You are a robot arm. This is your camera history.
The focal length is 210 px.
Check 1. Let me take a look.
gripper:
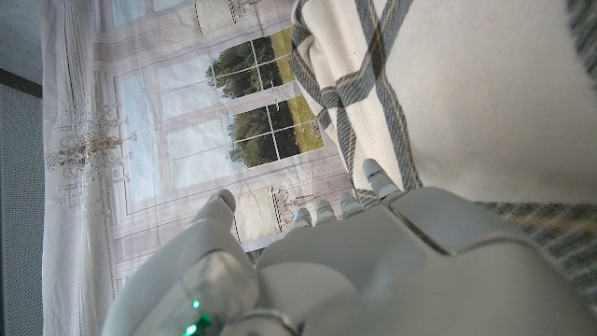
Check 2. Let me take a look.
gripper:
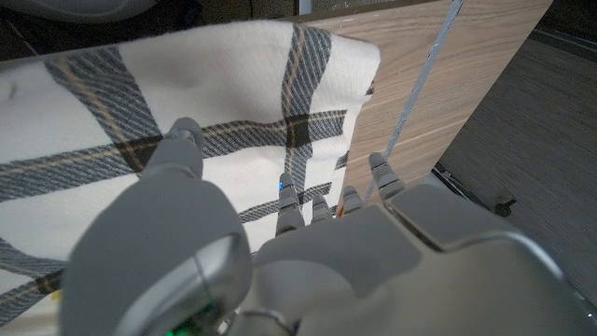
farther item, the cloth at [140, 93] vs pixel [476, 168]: Pixel [476, 168]
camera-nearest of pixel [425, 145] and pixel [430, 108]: Pixel [430, 108]
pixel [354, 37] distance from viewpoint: 20.8 cm
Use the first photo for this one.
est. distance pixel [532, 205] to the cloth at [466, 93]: 6.3 cm
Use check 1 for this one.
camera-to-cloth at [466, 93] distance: 12.2 cm
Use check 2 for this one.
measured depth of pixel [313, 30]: 17.6 cm
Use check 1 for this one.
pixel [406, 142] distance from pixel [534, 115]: 11.2 cm
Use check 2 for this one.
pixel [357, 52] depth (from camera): 20.6 cm
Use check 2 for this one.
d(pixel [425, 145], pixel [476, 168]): 128.9 cm
